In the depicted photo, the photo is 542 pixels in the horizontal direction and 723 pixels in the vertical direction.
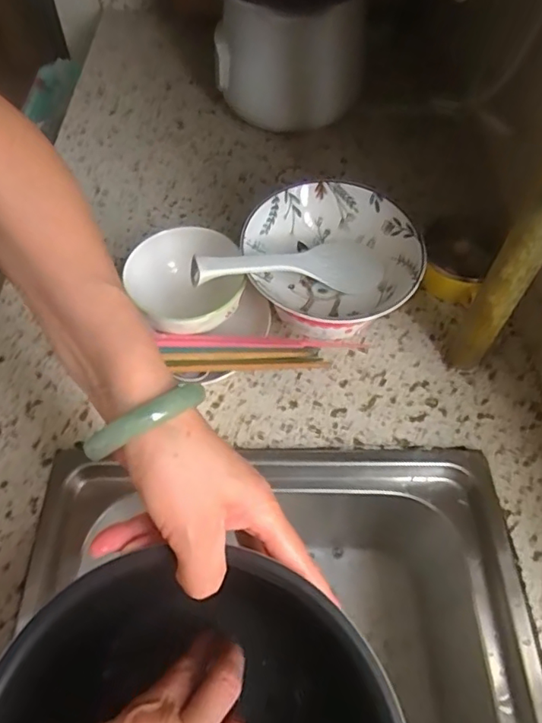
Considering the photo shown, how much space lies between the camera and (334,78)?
764 millimetres

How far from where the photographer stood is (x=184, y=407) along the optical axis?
11.11 inches

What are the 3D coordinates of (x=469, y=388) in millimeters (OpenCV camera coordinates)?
(199, 24, 574)

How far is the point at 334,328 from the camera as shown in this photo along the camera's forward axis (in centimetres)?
53.7

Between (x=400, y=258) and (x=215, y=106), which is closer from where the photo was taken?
(x=400, y=258)

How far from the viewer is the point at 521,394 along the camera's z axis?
0.571m

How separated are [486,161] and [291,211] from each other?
0.893ft

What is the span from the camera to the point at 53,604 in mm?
293

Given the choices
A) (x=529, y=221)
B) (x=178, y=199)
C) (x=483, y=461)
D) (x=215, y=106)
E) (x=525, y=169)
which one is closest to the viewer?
(x=529, y=221)

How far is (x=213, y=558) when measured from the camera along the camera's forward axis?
28.3 cm

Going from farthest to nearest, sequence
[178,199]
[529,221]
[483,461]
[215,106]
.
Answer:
[215,106]
[178,199]
[483,461]
[529,221]

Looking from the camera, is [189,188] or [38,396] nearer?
[38,396]

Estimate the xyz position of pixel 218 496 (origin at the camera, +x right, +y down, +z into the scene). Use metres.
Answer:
(-0.026, 0.064, 0.279)

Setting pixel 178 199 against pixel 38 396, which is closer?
pixel 38 396

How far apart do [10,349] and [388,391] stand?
40.2cm

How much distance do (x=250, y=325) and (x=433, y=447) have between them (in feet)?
0.715

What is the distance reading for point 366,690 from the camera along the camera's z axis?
292 millimetres

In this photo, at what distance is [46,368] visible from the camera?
1.898 feet

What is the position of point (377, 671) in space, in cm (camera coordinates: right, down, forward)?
(5.0, 14.5, 28.4)

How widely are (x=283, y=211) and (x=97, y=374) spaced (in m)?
0.345

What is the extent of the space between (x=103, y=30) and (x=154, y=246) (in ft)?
2.054

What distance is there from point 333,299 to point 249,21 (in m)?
0.387

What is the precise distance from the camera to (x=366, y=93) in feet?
2.687
